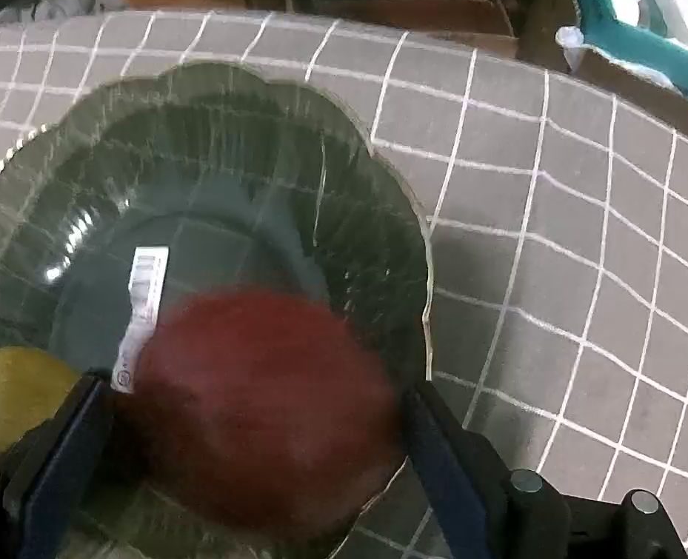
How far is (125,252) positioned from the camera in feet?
0.72

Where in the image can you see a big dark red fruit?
[264, 405]

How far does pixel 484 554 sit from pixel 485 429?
97 mm

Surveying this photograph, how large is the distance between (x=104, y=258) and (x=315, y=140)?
0.13 m

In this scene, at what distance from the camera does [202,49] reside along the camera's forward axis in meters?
0.24

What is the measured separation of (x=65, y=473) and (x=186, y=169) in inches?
7.01

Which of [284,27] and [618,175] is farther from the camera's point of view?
[284,27]

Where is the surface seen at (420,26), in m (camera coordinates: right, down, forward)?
(0.115, -0.330, 0.535)

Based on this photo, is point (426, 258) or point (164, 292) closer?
point (426, 258)

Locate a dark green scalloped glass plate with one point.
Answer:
(198, 86)

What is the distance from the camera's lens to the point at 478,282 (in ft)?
0.59

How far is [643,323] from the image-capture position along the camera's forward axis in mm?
178

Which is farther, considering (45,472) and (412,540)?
(412,540)

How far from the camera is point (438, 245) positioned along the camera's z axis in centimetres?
19.4

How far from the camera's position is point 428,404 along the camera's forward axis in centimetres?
10.5

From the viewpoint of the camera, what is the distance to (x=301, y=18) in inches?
9.27

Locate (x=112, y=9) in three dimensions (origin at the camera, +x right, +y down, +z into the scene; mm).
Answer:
(-399, -501, 651)

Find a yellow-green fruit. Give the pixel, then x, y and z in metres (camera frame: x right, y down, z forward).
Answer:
(12, 405), at (-0.122, 0.050, 0.134)

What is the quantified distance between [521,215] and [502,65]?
8.5 centimetres

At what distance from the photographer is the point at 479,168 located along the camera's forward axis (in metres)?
0.20
